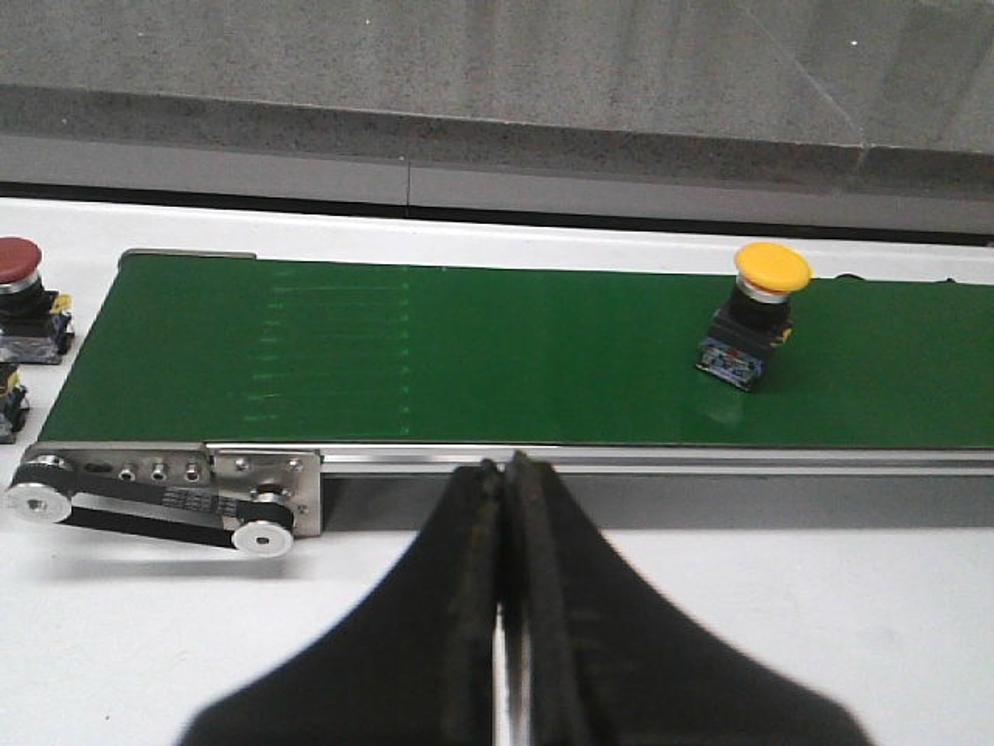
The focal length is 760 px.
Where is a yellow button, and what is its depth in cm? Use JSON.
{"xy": [774, 268], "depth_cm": 39.2}
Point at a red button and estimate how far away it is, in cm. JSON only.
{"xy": [19, 252], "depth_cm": 44.0}
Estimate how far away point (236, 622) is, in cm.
36.7
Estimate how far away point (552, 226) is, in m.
0.668
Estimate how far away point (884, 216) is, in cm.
68.7
